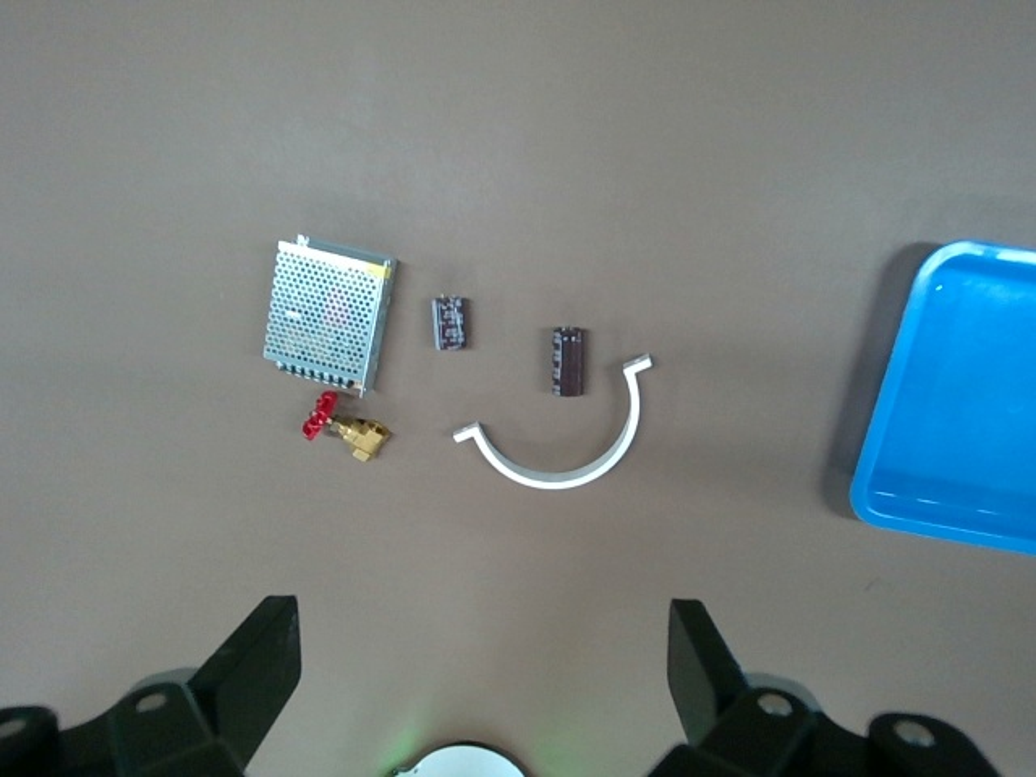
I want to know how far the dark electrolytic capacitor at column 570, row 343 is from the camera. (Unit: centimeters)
About 56.9 cm.
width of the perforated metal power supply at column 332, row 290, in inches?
4.1 in or so.
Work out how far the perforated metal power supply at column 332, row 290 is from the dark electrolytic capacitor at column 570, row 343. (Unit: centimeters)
Roughly 22.0 cm in a straight line.
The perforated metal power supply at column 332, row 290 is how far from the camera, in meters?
Around 0.564 m.
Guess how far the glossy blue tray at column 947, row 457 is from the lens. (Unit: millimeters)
Close to 588 mm.
